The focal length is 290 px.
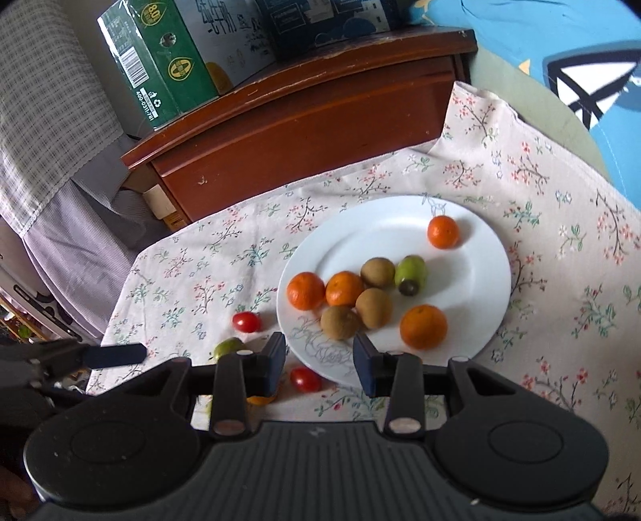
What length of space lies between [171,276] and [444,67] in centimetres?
46.3

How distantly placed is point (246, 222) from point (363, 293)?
231 mm

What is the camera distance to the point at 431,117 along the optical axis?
33.3 cm

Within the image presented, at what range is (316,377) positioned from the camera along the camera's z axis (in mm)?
210

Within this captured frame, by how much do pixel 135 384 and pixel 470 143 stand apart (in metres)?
0.390

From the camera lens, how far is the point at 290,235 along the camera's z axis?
1.162 ft

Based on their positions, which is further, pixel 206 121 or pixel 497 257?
pixel 206 121

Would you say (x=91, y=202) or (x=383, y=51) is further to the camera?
(x=91, y=202)

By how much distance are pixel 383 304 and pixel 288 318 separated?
0.279 ft

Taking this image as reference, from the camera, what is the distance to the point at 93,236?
1.639 ft

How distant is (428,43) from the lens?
0.819 ft

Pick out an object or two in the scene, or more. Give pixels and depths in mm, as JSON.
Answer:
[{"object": "brown wooden cabinet", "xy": [305, 132], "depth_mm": 352}, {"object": "white plate", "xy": [481, 257], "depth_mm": 228}]

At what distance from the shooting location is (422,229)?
0.280 meters

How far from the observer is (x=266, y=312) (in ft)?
0.941

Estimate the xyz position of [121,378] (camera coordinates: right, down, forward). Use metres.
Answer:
(-0.239, 0.134, 0.291)

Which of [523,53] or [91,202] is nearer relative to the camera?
[523,53]

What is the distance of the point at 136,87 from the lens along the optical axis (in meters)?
0.280

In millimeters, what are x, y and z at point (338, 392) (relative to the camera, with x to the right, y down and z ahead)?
(16, 90, 205)
